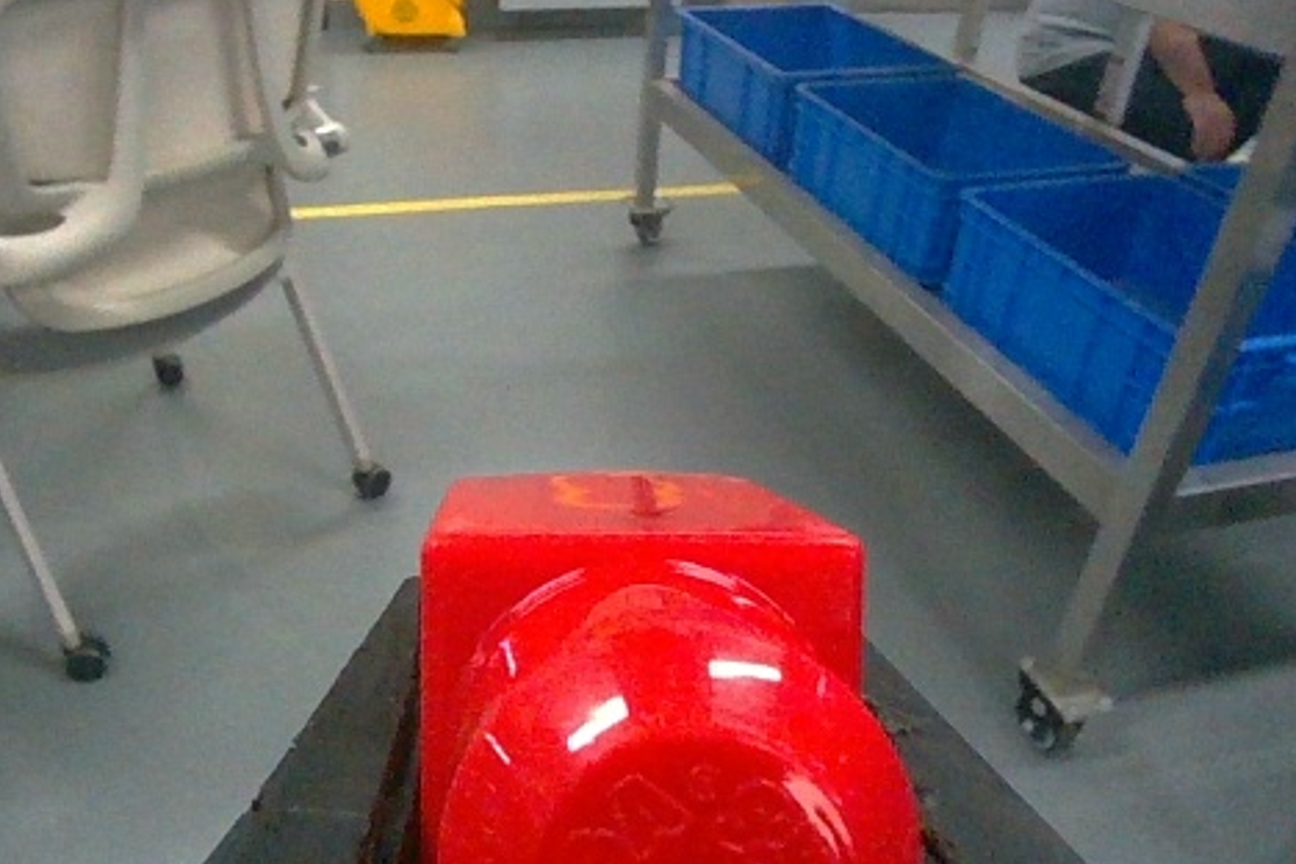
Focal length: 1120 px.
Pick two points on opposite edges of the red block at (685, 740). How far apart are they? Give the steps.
True size ≈ 3.1 cm
Opposite edges: (419, 740), (890, 740)
Size in pixels = 890 − 419 = 471 px
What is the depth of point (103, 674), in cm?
142.8
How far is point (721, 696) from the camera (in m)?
0.063
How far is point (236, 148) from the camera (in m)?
1.297
